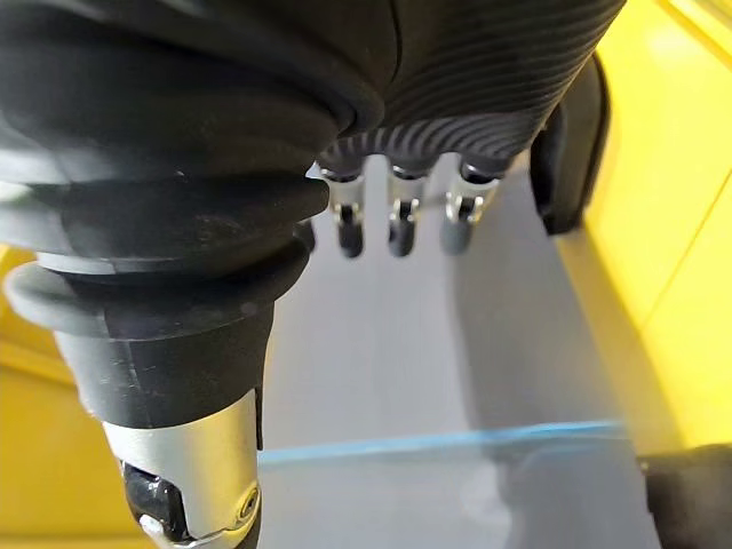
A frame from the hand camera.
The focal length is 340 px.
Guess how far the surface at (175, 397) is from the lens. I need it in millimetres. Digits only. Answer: 61
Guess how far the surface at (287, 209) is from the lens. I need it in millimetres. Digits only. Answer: 55
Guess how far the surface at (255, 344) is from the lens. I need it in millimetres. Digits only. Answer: 69
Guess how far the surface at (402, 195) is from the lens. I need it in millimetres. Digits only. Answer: 168
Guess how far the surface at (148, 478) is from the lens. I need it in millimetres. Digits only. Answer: 66
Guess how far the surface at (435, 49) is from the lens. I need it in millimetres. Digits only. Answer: 60
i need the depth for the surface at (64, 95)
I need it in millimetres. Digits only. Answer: 36
